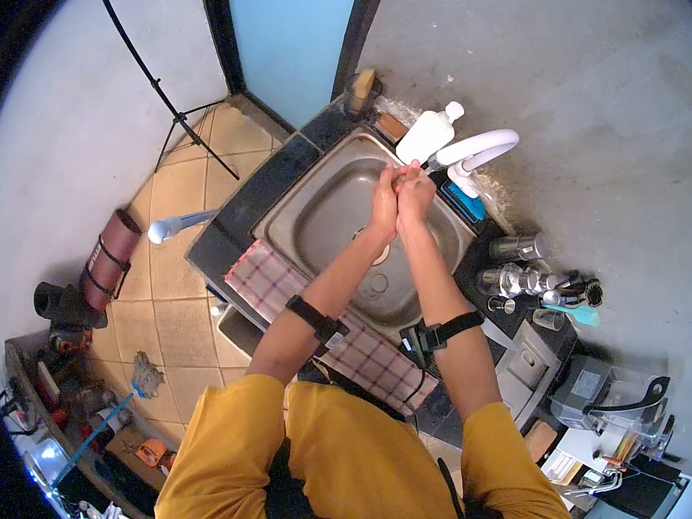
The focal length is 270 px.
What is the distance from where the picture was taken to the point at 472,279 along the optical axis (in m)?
0.668

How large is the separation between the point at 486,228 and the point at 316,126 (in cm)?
54.5

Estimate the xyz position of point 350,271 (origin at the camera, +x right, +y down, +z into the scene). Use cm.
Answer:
(0.7, 1.8, 39.0)

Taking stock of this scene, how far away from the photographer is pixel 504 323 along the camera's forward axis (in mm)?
668

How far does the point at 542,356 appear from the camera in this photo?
709mm

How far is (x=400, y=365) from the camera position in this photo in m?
0.614

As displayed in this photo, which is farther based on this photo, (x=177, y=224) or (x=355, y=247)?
(x=355, y=247)

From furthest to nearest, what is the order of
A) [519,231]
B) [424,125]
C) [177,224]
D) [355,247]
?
[519,231] → [424,125] → [355,247] → [177,224]

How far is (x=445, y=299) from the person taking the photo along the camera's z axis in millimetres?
353

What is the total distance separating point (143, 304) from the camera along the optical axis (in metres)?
1.336

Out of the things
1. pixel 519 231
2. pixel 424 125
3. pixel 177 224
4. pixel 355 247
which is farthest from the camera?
pixel 519 231

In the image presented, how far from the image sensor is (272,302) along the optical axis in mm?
571

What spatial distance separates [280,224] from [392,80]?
42.0 centimetres

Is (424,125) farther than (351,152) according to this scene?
No

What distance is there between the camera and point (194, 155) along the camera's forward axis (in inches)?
51.89

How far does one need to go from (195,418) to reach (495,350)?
2.519 ft

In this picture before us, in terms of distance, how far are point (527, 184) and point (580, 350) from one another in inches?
30.72

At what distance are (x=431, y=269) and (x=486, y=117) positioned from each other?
0.332 meters

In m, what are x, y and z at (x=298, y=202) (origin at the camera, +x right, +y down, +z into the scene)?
(-0.114, -0.134, 0.613)

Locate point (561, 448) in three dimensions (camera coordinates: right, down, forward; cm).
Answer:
(87.0, 81.0, 61.8)

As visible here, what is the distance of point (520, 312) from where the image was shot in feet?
2.242

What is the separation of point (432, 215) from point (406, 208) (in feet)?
1.055

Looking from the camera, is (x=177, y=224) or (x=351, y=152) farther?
(x=351, y=152)
